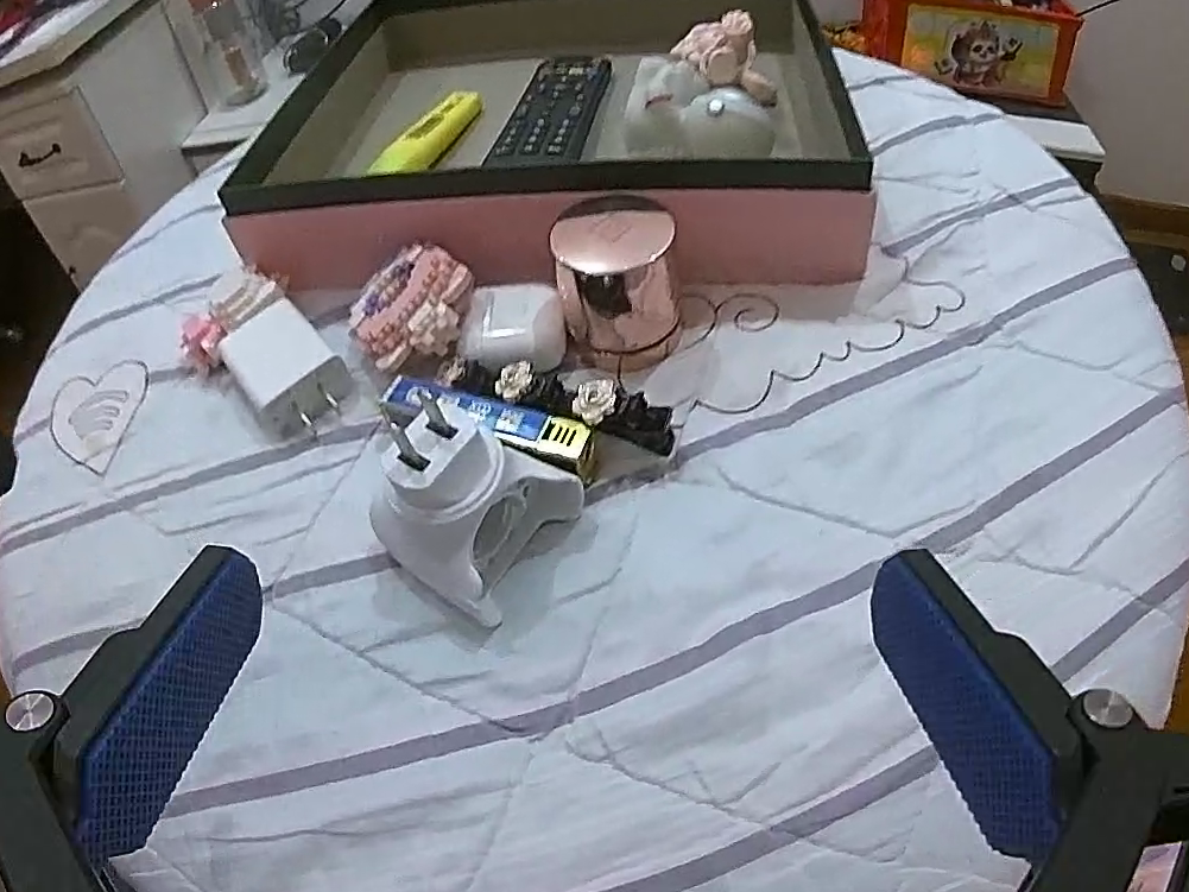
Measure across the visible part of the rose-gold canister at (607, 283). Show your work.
True size: about 4.2 cm
Edge pixels: (557, 287), (673, 280)
Apparent size = sqrt((673 - 557)^2 + (287 - 280)^2) = 116 px
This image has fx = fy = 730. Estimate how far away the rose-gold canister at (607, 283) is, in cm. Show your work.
Depth = focal length * true size / apparent size = 730 * 4.2 / 116 = 26.4 cm
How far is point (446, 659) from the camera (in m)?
0.207
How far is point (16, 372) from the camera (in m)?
1.449
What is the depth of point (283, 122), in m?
0.354
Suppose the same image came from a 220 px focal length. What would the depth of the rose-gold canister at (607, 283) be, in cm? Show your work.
Depth = focal length * true size / apparent size = 220 * 4.2 / 116 = 8.0 cm
